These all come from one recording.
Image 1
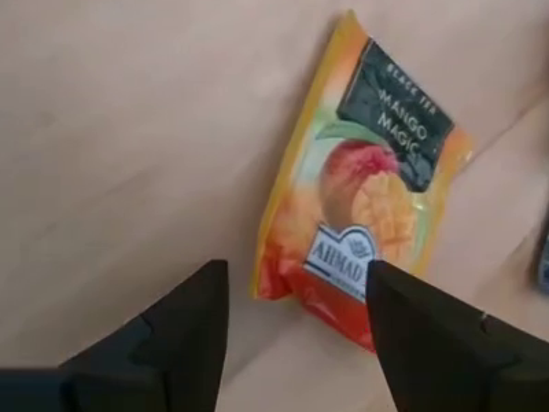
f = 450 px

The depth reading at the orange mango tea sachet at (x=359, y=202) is 118 millimetres.
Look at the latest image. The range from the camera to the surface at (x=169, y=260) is 100 millimetres.
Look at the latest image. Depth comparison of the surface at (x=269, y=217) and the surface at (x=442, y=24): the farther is the surface at (x=442, y=24).
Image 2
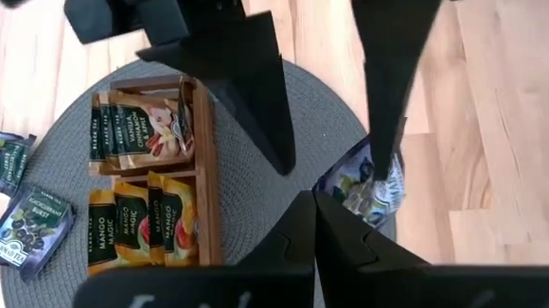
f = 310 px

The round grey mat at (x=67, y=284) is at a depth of 291 millimetres.
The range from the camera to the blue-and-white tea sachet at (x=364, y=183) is 124 millimetres.
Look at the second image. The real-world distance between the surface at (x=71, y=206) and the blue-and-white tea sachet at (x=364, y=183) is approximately 297 millimetres.
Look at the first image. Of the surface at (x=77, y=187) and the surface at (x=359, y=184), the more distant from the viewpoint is the surface at (x=359, y=184).
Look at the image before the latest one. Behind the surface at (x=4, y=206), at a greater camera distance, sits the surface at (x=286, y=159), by 25 millimetres.
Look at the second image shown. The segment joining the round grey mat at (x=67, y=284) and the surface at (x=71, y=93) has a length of 191 millimetres.
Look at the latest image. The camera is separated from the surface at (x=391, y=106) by 99 millimetres.
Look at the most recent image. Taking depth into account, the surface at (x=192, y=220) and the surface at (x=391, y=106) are 200 millimetres apart.
